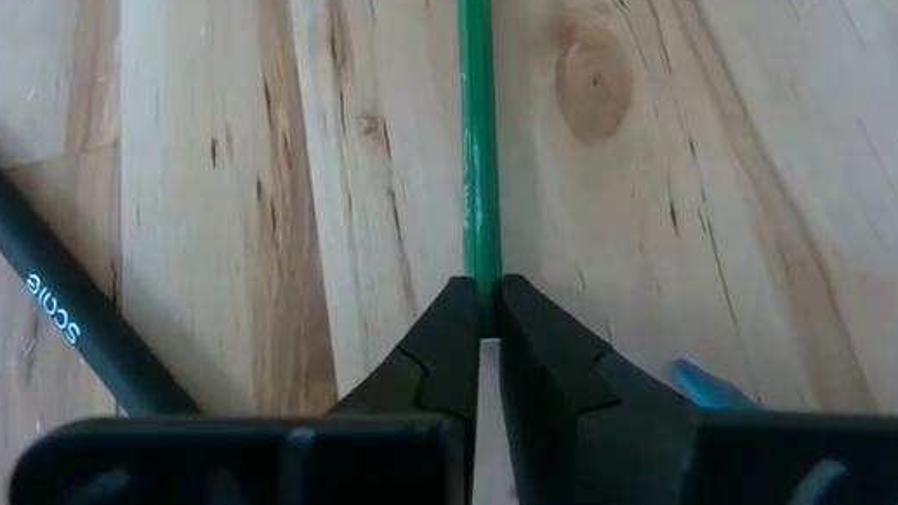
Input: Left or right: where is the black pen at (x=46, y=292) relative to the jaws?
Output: Left
